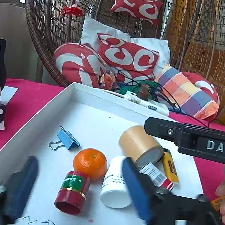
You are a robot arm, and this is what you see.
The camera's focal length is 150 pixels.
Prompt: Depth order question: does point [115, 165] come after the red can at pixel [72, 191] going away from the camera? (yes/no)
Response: yes

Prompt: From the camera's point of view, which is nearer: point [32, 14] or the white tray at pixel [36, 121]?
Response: white tray at pixel [36, 121]

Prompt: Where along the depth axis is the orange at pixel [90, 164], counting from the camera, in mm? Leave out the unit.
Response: 167

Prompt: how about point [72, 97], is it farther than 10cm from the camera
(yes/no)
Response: yes

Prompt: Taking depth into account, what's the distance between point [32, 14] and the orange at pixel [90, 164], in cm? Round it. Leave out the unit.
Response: 39

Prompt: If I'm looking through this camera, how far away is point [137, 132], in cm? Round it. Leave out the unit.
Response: 22

